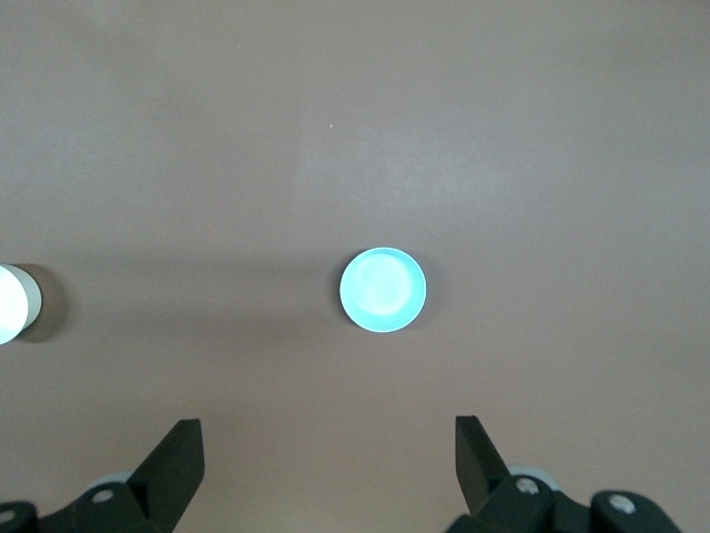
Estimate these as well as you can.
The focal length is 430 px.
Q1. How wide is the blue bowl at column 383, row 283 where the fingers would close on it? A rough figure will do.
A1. 12 cm

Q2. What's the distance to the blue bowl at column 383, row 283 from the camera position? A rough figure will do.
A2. 62 cm

